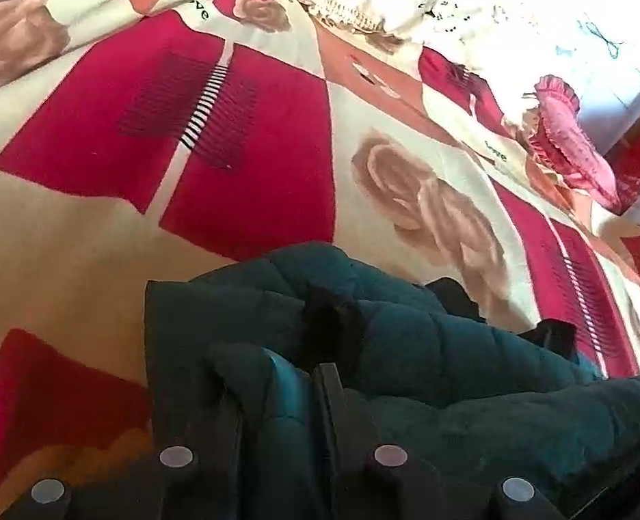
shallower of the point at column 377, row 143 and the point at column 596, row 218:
The point at column 377, row 143
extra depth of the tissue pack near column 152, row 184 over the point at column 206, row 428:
Not in frame
